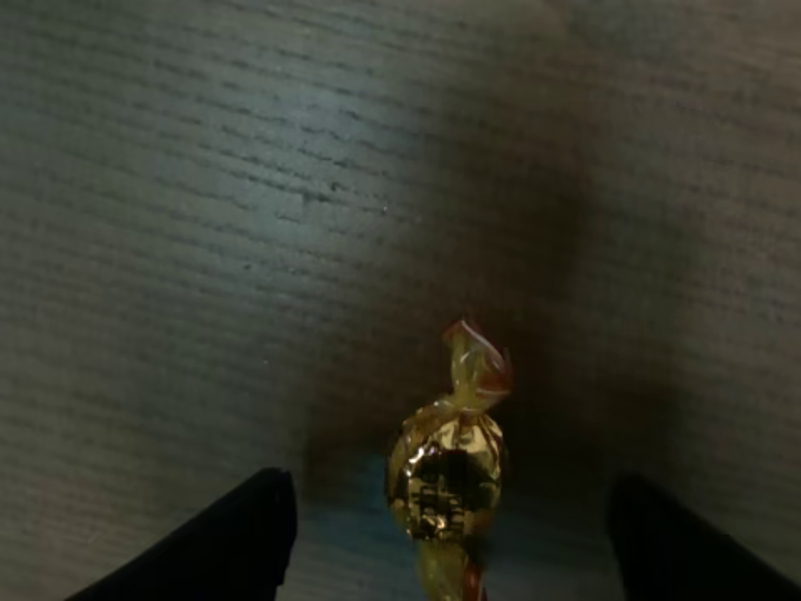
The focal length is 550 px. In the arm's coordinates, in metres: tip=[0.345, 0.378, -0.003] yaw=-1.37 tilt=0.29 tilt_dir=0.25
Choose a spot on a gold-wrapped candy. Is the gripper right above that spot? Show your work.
Gold-wrapped candy: pixel (448, 473)
Spot straight below the gripper: (461, 473)
Offset right in the picture ≈ -0.002 m
Offset up in the picture ≈ 0.007 m
Picture right, in the arm's axes = (cos(yaw), sin(yaw)) = (cos(-1.37), sin(-1.37)) = (0.199, -0.980)
Picture up, in the arm's axes = (-sin(yaw), cos(yaw)) = (0.980, 0.199)
Move = offset right * picture right + offset up * picture up = -0.002 * (0.199, -0.980) + 0.007 * (0.980, 0.199) = (0.006, 0.003) m
New position = tip + move = (0.345, 0.378) + (0.006, 0.003) = (0.351, 0.381) m
Distance to move = sqrt(0.006^2 + 0.003^2) = 0.007 m
Lined up (within 0.02 m)? 0.007 < 0.02, so yes
